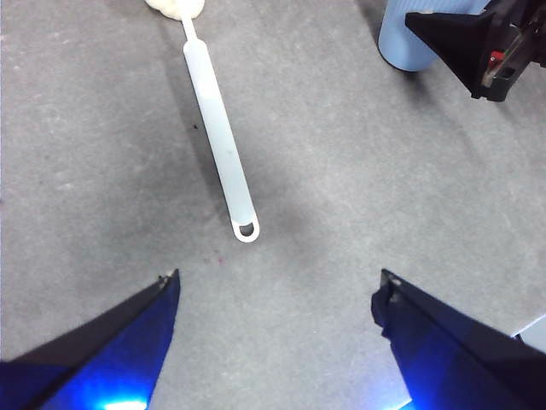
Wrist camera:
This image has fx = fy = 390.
**How should the jaws travel relative to themselves to get to the brush @ (217, 128)? [centimetres]**
4.7 left; 2.3 up; 18.4 forward

